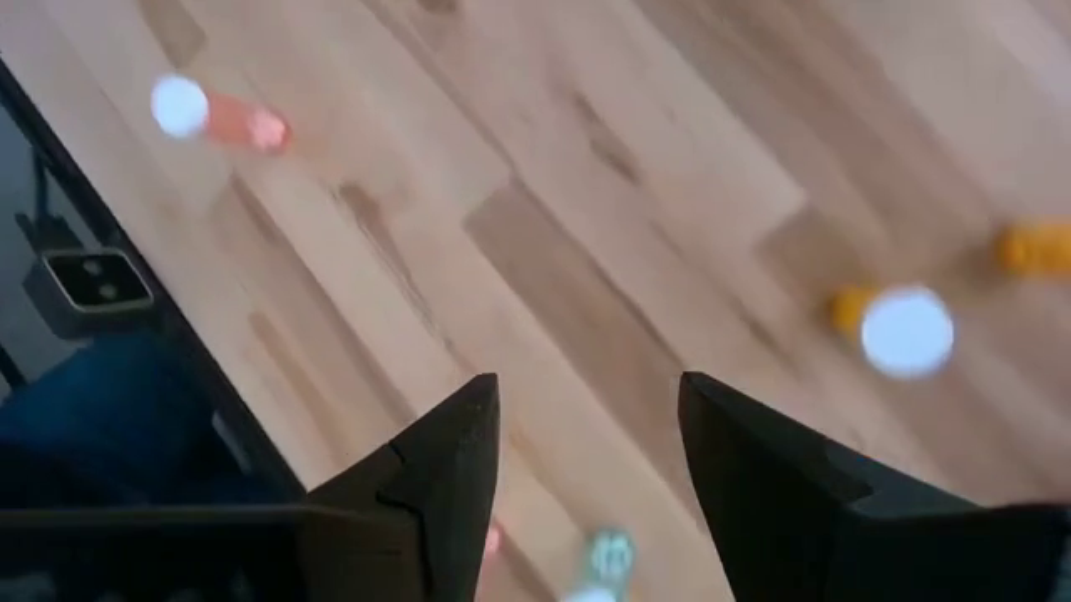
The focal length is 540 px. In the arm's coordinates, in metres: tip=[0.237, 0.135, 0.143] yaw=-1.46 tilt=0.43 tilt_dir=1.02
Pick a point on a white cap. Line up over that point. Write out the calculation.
White cap: at (909, 331)
Spot straight below the gripper: (681, 311)
Offset right in the image ≈ 0.079 m
Offset up in the image ≈ 0.003 m
Image right, in the arm's axes = (cos(yaw), sin(yaw)) = (cos(-1.46), sin(-1.46)) = (0.111, -0.994)
Image up, in the arm's axes = (-sin(yaw), cos(yaw)) = (0.994, 0.111)
Move = offset right · image right + offset up · image up = 0.079 · (0.111, -0.994) + 0.003 · (0.994, 0.111) = (0.012, -0.078) m
New position = tip + move = (0.237, 0.135) + (0.012, -0.078) = (0.249, 0.057) m
Distance to move = √(0.012² + (-0.078)²) = 0.079 m
Lined up already (within 0.02 m)? 0.079 ≥ 0.02, so no
